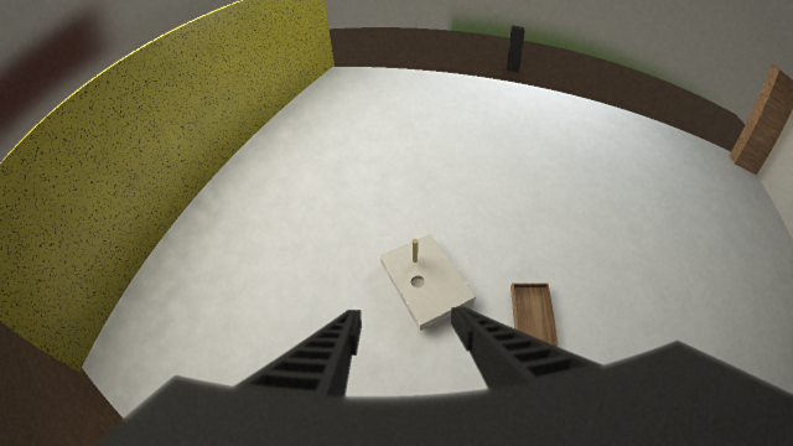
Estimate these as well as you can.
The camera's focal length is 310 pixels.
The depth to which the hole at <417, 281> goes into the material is 0.7 cm.
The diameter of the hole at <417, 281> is 1.9 cm.
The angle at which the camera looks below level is 49°.
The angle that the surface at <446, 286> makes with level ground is 0°.
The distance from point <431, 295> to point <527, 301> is 13.7 cm.
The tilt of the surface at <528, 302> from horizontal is 0°.
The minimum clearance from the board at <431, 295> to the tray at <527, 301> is 5.5 cm.
